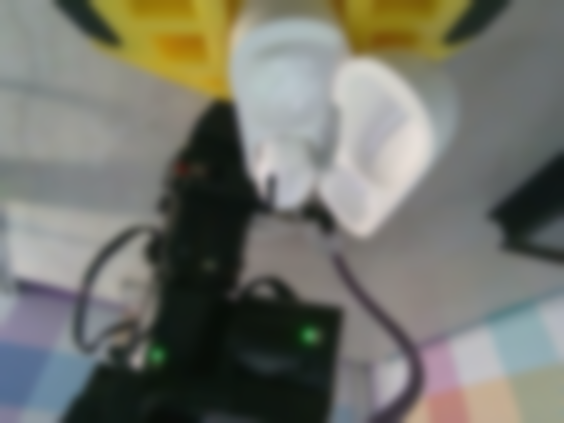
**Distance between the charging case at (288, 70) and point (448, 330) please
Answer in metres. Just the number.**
0.66

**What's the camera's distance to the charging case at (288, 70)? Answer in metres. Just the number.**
0.06

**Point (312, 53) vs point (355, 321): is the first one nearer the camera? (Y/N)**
Y

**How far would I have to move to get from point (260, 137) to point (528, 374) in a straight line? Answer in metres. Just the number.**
0.63

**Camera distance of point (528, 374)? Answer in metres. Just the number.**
0.51

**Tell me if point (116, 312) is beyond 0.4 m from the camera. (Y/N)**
Y

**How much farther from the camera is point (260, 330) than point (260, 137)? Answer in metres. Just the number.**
0.11

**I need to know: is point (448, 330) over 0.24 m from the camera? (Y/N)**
Y

